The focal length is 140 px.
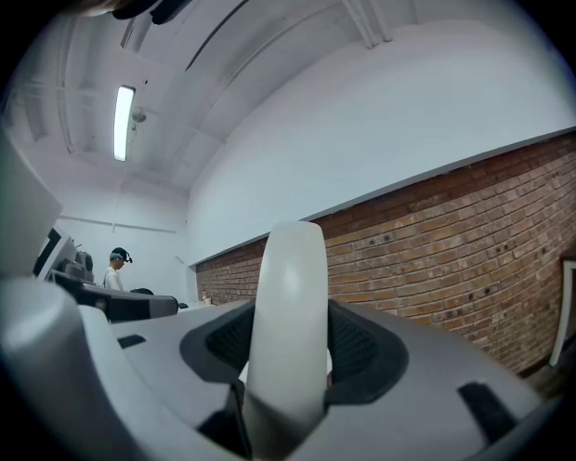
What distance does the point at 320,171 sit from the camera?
814mm

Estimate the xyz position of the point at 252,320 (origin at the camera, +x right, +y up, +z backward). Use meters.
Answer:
(-0.027, -0.067, -0.093)

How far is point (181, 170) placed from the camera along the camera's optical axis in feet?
7.800

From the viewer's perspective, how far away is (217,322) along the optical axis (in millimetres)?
62

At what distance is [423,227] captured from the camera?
0.554 metres

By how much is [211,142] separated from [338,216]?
7.811ft

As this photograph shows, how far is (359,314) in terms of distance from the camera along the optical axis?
73 millimetres

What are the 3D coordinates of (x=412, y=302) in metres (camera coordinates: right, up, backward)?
(0.646, -0.373, -0.530)

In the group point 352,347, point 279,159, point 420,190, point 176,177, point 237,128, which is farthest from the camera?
point 176,177

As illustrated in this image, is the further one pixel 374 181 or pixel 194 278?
pixel 194 278

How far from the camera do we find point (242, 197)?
4.392ft

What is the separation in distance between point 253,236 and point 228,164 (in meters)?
1.186

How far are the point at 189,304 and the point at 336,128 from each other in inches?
127.54

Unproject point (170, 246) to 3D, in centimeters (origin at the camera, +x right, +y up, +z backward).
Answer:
(-248.9, -33.6, -248.2)

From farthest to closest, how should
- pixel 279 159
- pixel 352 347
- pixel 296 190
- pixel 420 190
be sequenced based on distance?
pixel 279 159, pixel 296 190, pixel 420 190, pixel 352 347

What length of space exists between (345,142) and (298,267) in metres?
0.892

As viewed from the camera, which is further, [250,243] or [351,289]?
[250,243]

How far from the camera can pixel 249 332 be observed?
0.088m

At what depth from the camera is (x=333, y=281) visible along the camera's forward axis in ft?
2.728

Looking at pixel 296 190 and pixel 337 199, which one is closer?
pixel 337 199

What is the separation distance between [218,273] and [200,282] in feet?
3.044

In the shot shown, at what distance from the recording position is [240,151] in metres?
1.539

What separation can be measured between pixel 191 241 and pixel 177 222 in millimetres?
823
